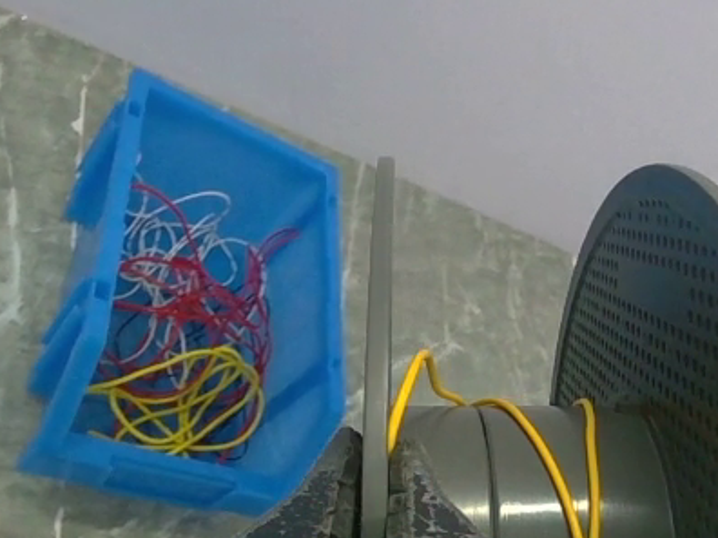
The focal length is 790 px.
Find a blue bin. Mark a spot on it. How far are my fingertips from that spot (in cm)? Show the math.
Where the fingertips would meet: pixel (384, 452), depth ≈ 14.9 cm
Blue bin: pixel (171, 142), depth ≈ 51.4 cm
Ahead = object depth - fingertip depth = 51.4 - 14.9 = 36.5 cm
Right of the fingertips ≈ -15.6 cm
Down from the fingertips ≈ -16.1 cm
Distance = √(ahead² + right² + down²) = √(36.5² + (-15.6)² + (-16.1)²) = 42.8 cm
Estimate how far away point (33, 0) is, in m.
0.585
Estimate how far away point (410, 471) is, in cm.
11.9
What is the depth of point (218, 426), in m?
0.509
